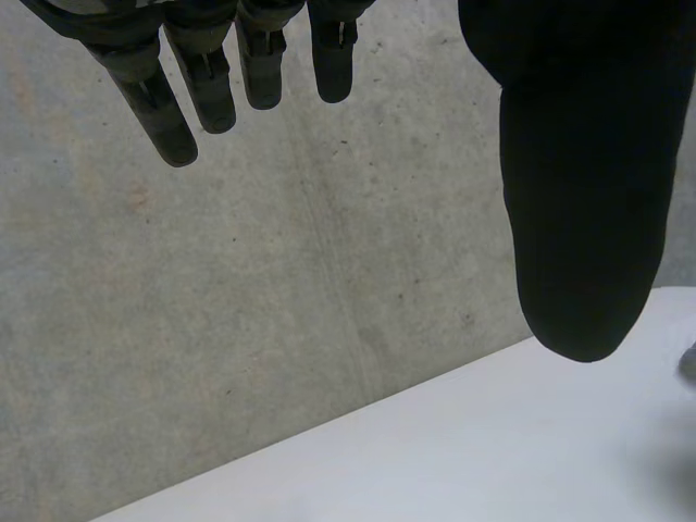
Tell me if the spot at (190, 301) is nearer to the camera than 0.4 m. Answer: Nope.
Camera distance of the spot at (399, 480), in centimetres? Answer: 46.8 cm from the camera.
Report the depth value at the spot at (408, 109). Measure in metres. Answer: It's roughly 0.737 m from the lens.
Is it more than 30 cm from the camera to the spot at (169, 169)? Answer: Yep.
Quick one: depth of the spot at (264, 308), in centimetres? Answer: Roughly 65.7 cm from the viewpoint.
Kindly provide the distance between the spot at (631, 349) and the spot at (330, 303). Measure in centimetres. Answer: It's about 46.0 cm.
